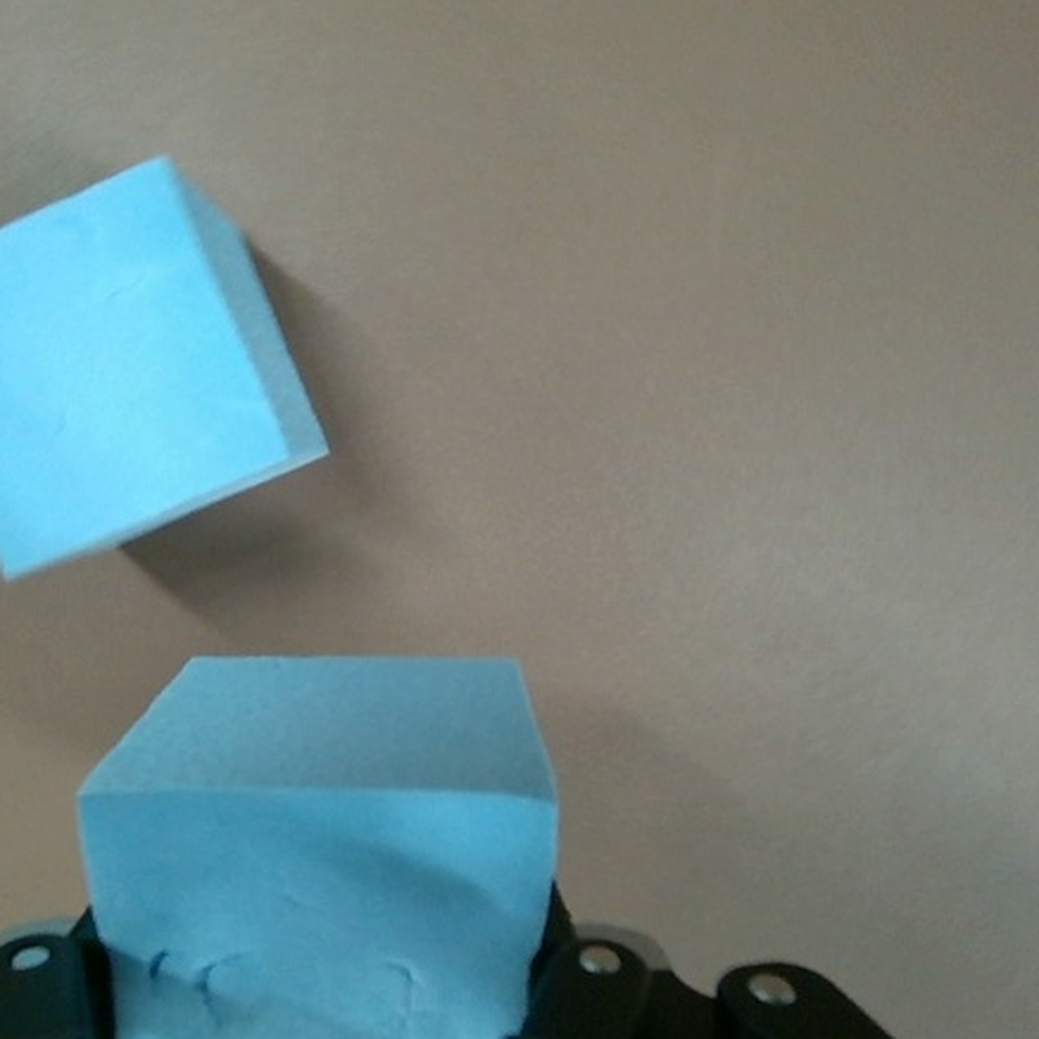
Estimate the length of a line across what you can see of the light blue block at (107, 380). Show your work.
Physical size ≈ 6.0 cm
Opposite edges: (34, 215), (169, 519)
Size in pixels = √((169 - 34)² + (519 - 215)²) = 333 px
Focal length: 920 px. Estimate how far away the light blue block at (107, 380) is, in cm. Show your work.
Distance = focal length · physical size / size in pixels = 920 · 6.0 / 333 = 16.6 cm
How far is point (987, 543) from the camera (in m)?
0.223
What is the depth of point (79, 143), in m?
0.222
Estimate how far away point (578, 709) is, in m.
0.233
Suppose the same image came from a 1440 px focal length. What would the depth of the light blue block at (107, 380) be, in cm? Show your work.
Distance = focal length · physical size / size in pixels = 1440 · 6.0 / 333 = 25.9 cm
